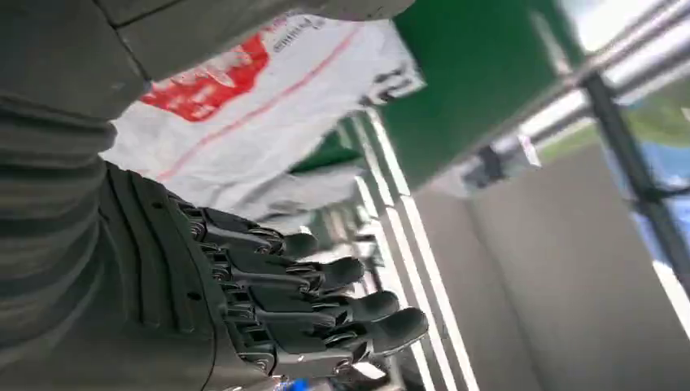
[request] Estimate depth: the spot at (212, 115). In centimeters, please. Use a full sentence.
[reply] The camera sees the spot at (212, 115) at a depth of 32.3 centimeters.
